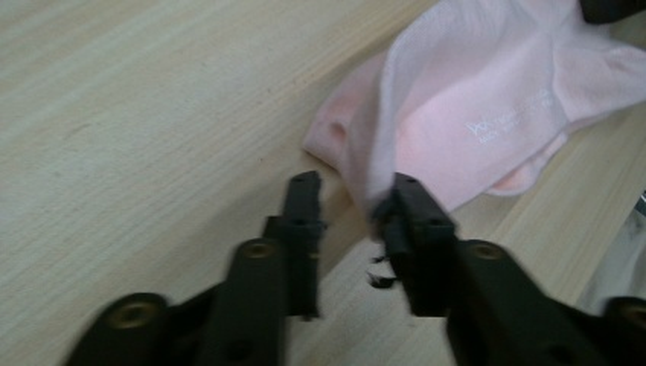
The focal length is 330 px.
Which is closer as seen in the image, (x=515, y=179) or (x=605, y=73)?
(x=515, y=179)

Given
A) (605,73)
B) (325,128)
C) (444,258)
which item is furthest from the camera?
(605,73)

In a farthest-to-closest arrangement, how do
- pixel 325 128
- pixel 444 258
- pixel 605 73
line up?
pixel 605 73 → pixel 325 128 → pixel 444 258

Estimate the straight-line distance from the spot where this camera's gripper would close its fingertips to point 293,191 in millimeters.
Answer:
30

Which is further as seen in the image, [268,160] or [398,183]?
[268,160]

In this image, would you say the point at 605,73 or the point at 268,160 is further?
the point at 605,73

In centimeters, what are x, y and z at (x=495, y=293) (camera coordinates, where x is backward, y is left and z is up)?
(-5.9, -3.1, -2.0)

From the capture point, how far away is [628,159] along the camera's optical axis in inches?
6.83

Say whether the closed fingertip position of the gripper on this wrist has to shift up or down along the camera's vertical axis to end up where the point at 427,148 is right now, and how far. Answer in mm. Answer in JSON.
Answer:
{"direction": "up", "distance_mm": 19}

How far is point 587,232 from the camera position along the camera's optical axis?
0.154 m

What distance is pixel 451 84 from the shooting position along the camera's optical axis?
0.120 m

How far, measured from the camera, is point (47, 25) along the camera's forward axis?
0.117 meters

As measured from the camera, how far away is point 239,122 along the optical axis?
0.415 feet

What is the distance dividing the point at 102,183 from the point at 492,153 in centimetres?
13.4

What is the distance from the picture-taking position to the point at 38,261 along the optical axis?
100 mm

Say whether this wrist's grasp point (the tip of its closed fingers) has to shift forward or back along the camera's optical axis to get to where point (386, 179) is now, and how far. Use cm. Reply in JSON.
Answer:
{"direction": "back", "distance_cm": 1.9}

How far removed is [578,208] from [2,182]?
229mm

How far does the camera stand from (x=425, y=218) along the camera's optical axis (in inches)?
3.05

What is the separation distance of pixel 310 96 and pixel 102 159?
3.09 inches

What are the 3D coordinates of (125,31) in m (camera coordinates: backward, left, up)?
(-0.124, 0.075, 0.057)

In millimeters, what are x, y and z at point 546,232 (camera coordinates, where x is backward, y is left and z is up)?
(-149, -101, -22)

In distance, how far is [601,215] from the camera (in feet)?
0.521

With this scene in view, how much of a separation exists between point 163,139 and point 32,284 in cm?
5.8

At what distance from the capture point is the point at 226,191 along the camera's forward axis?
0.119 m

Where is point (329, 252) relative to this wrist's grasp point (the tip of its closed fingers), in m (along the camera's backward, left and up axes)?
(-0.009, 0.007, -0.018)

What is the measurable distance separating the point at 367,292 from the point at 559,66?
0.140m

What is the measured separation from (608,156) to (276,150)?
0.172 metres
